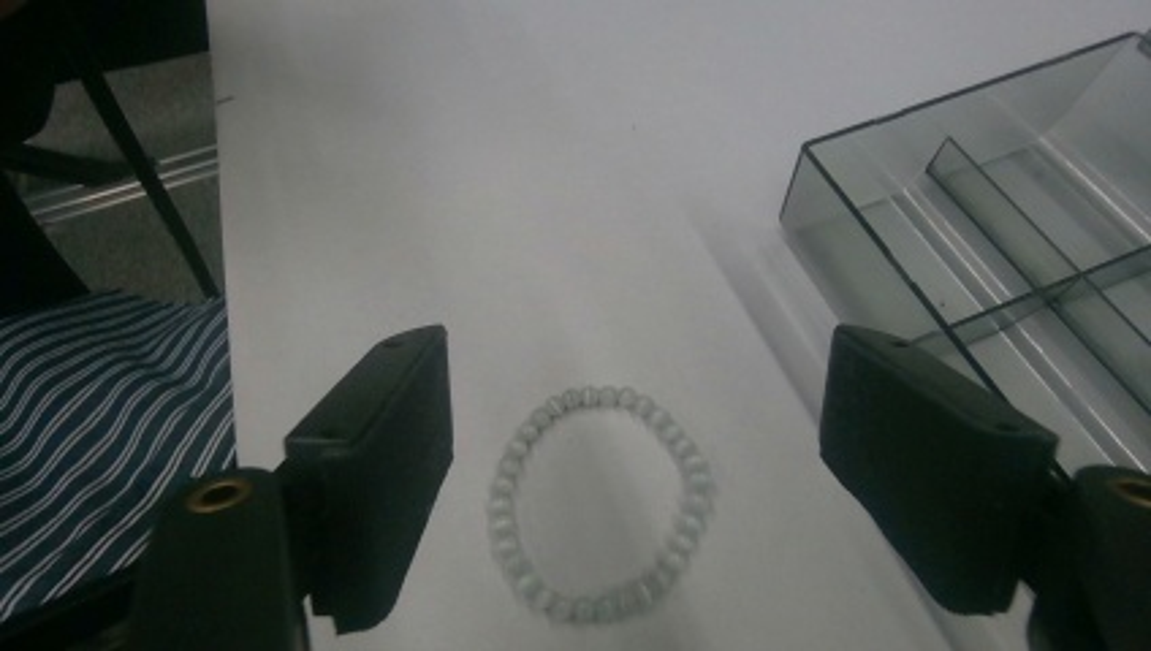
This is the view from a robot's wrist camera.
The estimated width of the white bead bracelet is 7 cm.
